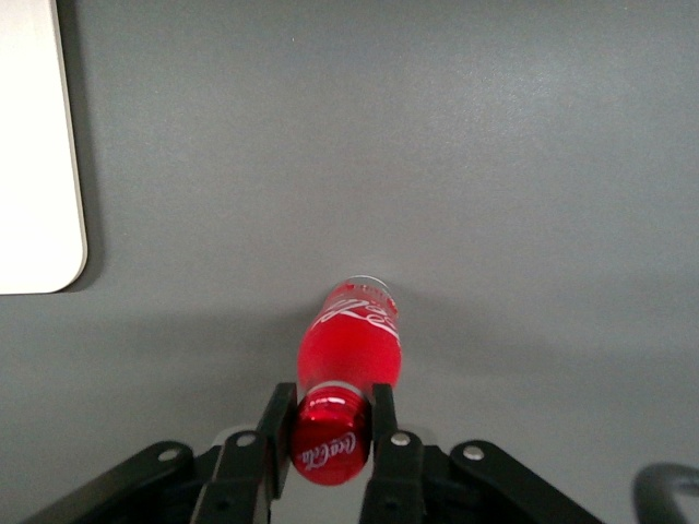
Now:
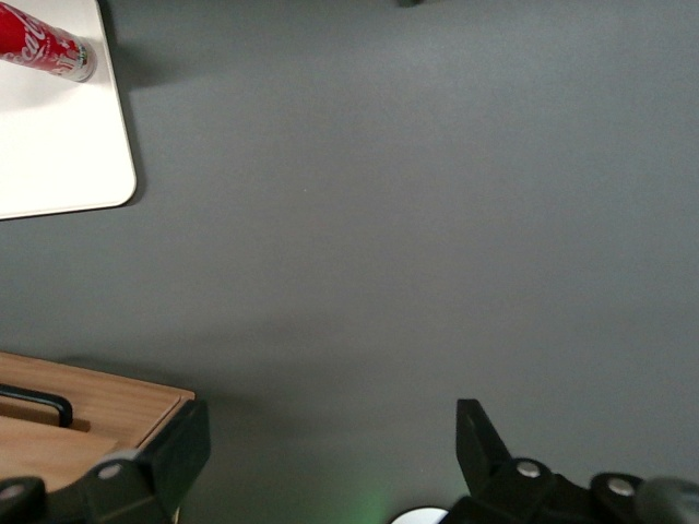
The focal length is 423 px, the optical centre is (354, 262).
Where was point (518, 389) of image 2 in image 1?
out of view
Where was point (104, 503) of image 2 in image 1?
on the gripper
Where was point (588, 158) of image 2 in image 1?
out of view
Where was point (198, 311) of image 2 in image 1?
hidden
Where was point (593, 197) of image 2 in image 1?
out of view
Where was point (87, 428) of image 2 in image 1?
out of view
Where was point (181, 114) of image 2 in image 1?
[180, 144]
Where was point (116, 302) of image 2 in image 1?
[41, 446]
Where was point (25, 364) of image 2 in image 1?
out of view
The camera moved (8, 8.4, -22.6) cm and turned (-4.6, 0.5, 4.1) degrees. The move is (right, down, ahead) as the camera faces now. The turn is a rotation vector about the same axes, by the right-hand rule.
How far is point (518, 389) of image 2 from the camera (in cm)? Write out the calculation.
Same point in image 1: out of view, so can't triangulate
Estimated depth: about 60.0 cm
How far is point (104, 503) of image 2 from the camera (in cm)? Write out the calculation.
Same point in image 1: it moves with the camera, so can't triangulate
Estimated depth: about 8.4 cm
